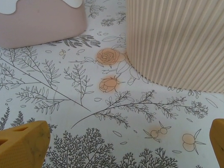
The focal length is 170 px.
**As viewed from the wrist camera, by how much is the tissue box at (39, 2) above or below the gripper's line? Answer in m. Round it.**
Offset is 0.06 m up.

**Relative to my gripper, is the tissue box at (39, 2) on the left or the right?**
I'm going with left.

**Still short of the tissue box at (39, 2) after the jaws advance 0.07 m straight ahead? Write 1 for yes and 0 for no.**
1

